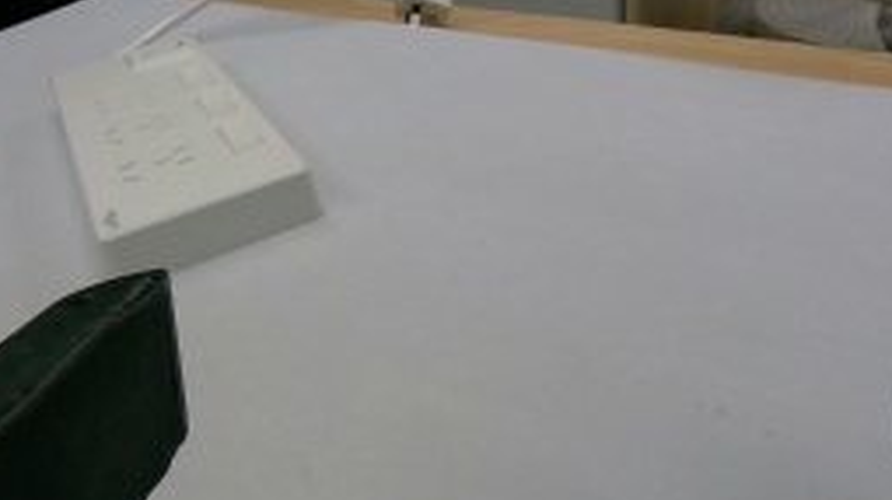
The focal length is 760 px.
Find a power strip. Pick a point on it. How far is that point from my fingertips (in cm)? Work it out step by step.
Where the fingertips would meet: pixel (530, 302), depth ≈ 11.2 cm
Power strip: pixel (197, 180), depth ≈ 31.2 cm
Forward = object depth − fingertip depth = 31.2 − 11.2 = 20.0 cm
Right of the fingertips ≈ -12.1 cm
Down from the fingertips ≈ -3.6 cm
Total distance = √(forward² + right² + down²) = √(20.0² + (-12.1)² + (-3.6)²) = 23.7 cm
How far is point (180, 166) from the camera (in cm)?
32.4
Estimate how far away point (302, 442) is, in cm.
22.3
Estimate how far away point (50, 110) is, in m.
0.460
